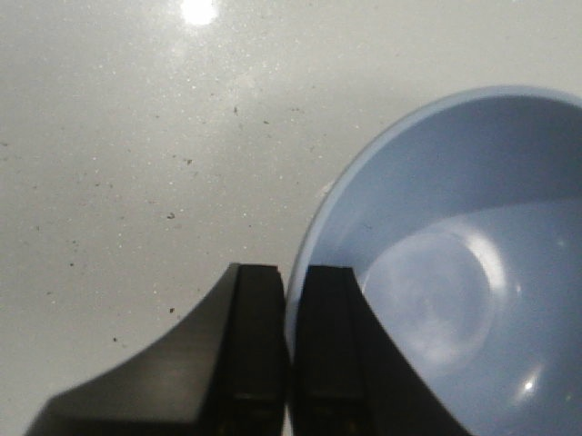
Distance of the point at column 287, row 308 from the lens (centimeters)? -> 10.1 cm
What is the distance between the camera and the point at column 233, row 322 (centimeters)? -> 9.1 cm
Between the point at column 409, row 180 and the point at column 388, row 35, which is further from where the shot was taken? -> the point at column 388, row 35
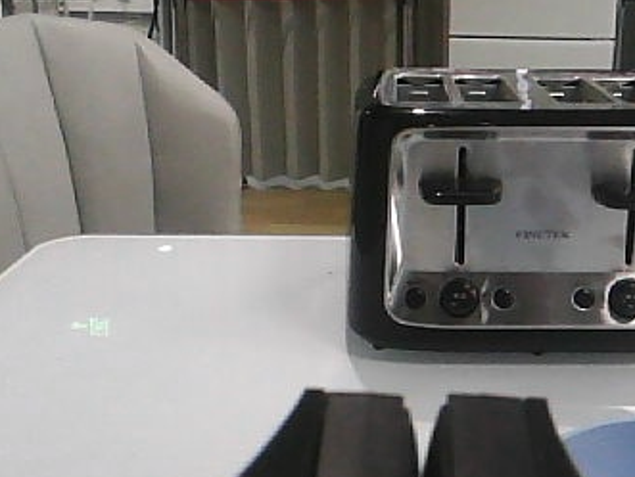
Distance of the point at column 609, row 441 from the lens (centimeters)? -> 43.2 cm
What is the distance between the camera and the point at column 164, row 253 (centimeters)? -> 89.0 cm
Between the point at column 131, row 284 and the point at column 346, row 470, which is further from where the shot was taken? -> the point at column 131, row 284
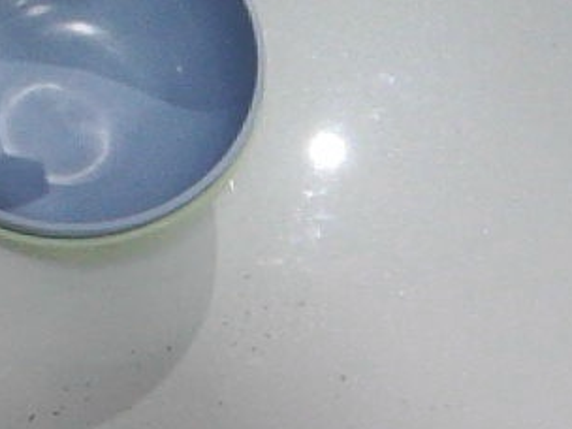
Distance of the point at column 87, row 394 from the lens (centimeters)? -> 33.3 cm
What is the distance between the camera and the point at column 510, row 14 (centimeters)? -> 44.2 cm
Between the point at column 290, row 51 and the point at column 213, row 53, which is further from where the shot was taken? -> the point at column 290, row 51
